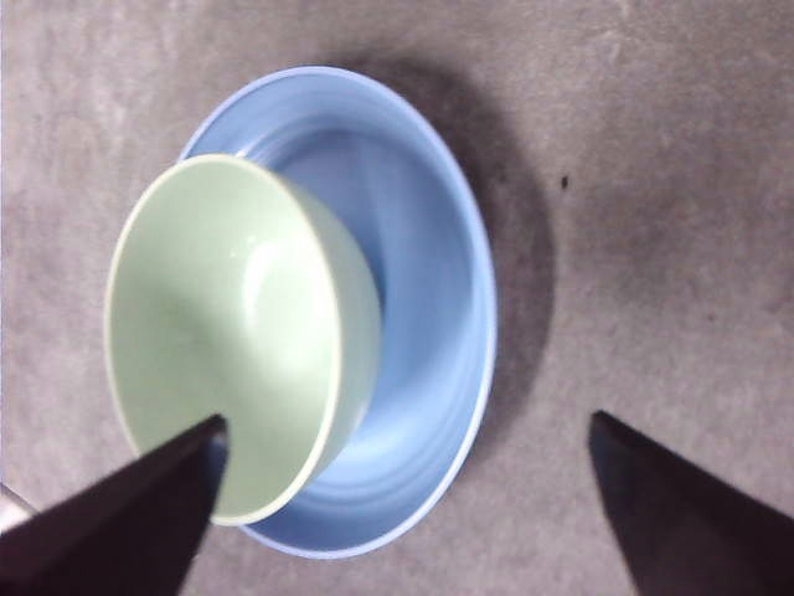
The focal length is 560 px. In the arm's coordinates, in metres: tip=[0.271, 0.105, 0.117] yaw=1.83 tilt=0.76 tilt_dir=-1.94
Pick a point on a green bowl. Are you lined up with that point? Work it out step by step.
Green bowl: at (243, 313)
Spot straight below the gripper: (569, 392)
Offset right in the image ≈ -0.155 m
Offset up in the image ≈ 0.028 m
Image right, in the arm's axes = (cos(yaw), sin(yaw)) = (cos(1.83), sin(1.83)) = (-0.256, 0.967)
Image up, in the arm's axes = (-sin(yaw), cos(yaw)) = (-0.967, -0.256)
Move = offset right · image right + offset up · image up = -0.155 · (-0.256, 0.967) + 0.028 · (-0.967, -0.256) = (0.013, -0.157) m
Goal = tip + move = (0.271, 0.105) + (0.013, -0.157) = (0.284, -0.052) m
Length of the move = √(0.013² + (-0.157)²) = 0.158 m
Lined up (within 0.02 m)? 0.158 ≥ 0.02, so no
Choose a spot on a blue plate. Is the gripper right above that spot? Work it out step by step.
Blue plate: at (326, 127)
Spot straight below the gripper: (569, 392)
Offset right in the image ≈ -0.104 m
Offset up in the image ≈ 0.110 m
Image right, in the arm's axes = (cos(yaw), sin(yaw)) = (cos(1.83), sin(1.83)) = (-0.256, 0.967)
Image up, in the arm's axes = (-sin(yaw), cos(yaw)) = (-0.967, -0.256)
Move = offset right · image right + offset up · image up = -0.104 · (-0.256, 0.967) + 0.110 · (-0.967, -0.256) = (-0.080, -0.129) m
Goal = tip + move = (0.271, 0.105) + (-0.080, -0.129) = (0.191, -0.024) m
Length of the move = √((-0.080)² + (-0.129)²) = 0.152 m
Lined up (within 0.02 m)? 0.152 ≥ 0.02, so no
